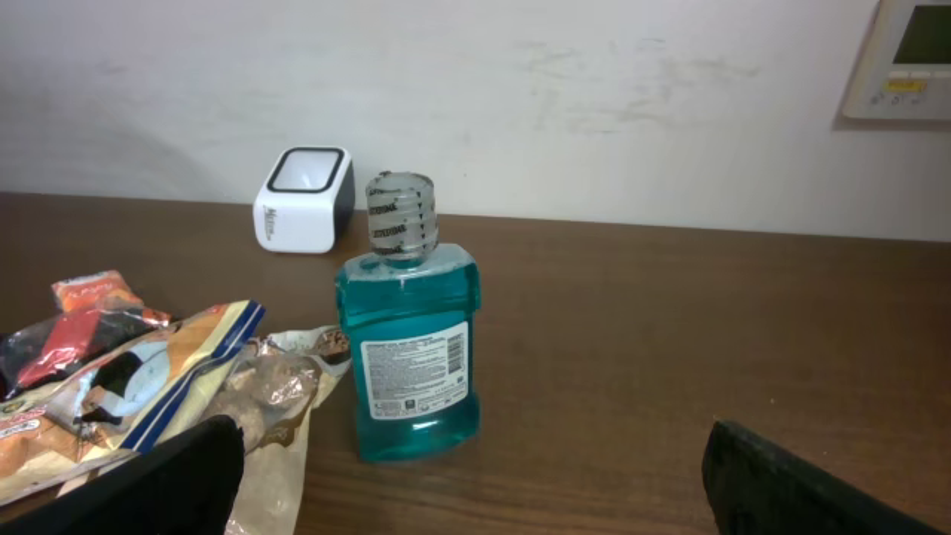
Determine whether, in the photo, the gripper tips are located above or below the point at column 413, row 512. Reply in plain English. The gripper tips appear above the point at column 413, row 512 in the photo.
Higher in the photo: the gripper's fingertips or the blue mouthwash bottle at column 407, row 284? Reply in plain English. The blue mouthwash bottle at column 407, row 284 is higher in the photo.
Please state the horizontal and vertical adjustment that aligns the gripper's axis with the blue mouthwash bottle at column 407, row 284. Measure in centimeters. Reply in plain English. Shift 3.2cm left and 3.6cm down.
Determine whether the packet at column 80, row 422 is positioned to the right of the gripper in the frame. no
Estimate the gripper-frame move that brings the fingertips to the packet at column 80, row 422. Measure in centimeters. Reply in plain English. The gripper should go 19.1cm left, 9.4cm down and 10.7cm forward.
